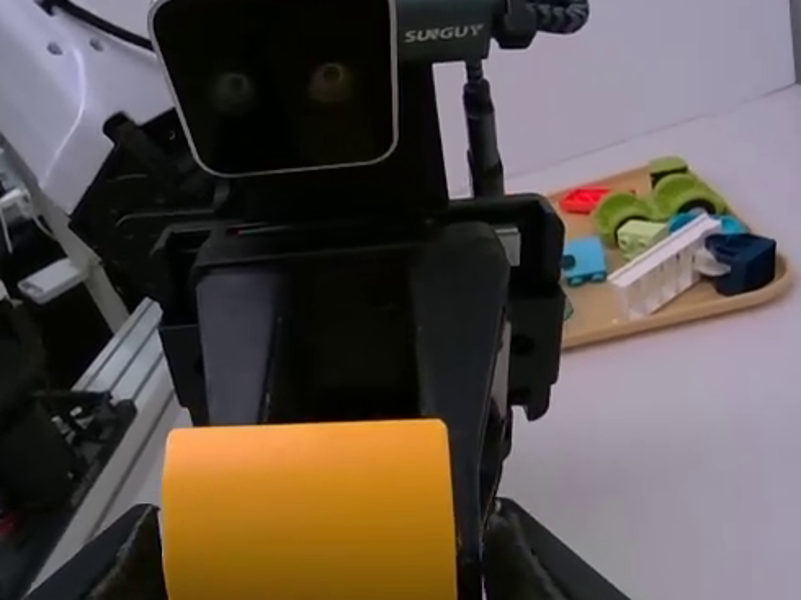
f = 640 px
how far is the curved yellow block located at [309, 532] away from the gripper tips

18 mm

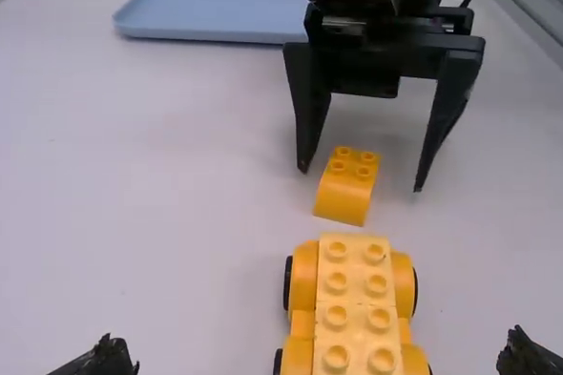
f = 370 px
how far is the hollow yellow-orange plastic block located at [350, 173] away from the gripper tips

152 mm

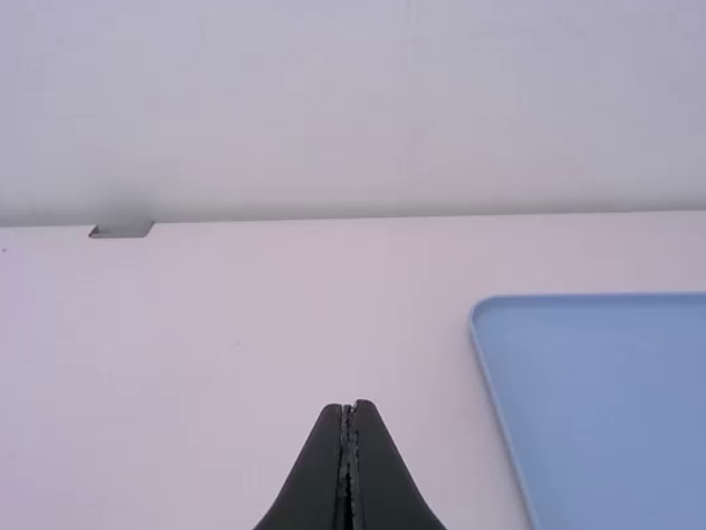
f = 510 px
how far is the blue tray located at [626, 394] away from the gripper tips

328 mm

